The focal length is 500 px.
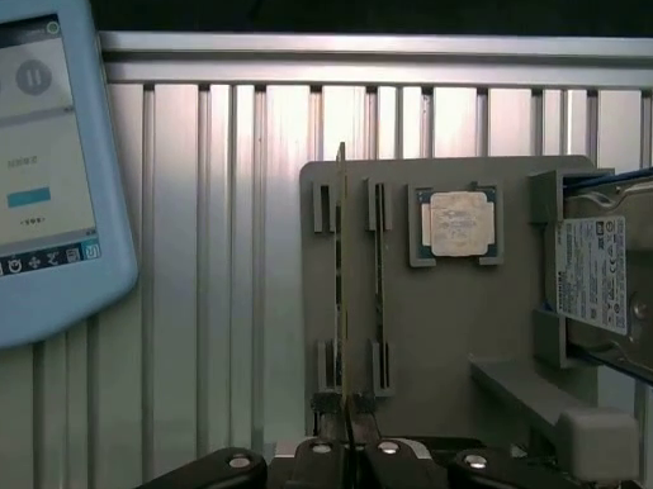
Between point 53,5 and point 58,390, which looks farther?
point 58,390

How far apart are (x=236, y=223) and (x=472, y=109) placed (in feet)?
0.617

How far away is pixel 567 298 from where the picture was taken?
1.038ft

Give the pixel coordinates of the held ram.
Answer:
(341, 276)

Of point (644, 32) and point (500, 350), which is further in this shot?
point (644, 32)

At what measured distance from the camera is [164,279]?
1.161 ft

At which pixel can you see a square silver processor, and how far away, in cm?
(458, 223), 33.8 cm

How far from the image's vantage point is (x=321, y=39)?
0.356 metres

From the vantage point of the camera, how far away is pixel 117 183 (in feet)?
1.062

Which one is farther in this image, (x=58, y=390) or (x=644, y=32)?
(x=644, y=32)

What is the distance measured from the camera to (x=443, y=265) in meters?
0.351

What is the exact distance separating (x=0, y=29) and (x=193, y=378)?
0.883 ft

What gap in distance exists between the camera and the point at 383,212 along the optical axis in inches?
12.98

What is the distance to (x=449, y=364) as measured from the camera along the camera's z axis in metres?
0.353

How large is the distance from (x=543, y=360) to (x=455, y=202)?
128 millimetres

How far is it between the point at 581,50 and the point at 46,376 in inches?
17.81

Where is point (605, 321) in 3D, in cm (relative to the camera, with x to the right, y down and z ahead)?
(15.3, 4.2, 27.6)

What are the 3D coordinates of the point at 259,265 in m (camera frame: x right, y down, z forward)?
(-0.048, 0.015, 0.358)

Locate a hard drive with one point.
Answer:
(632,286)

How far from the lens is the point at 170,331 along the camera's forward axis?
1.162ft
